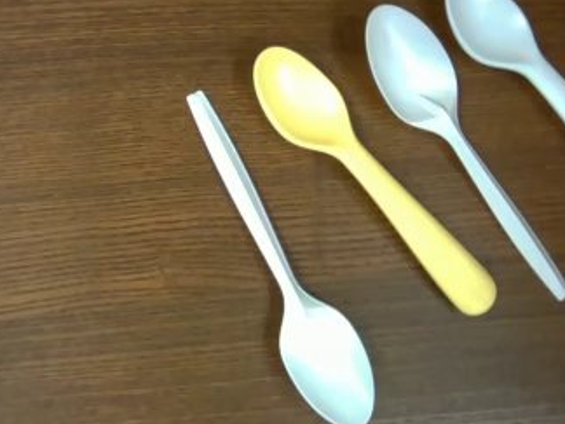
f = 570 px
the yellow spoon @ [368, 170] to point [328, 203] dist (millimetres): 23
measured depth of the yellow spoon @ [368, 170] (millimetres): 268
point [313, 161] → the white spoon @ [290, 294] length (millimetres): 63
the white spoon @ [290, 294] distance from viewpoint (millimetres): 259
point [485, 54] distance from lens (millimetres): 284
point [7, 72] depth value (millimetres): 241
